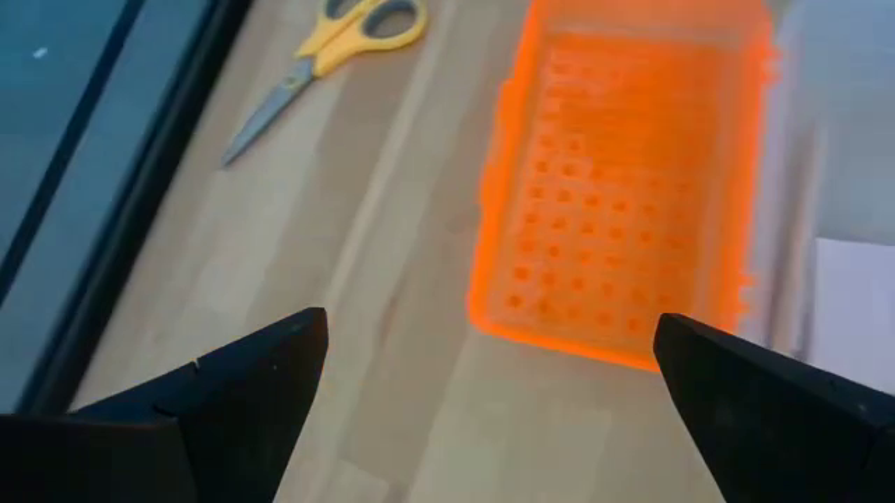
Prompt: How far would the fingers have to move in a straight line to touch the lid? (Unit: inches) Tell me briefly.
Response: About 7.6in straight-line.

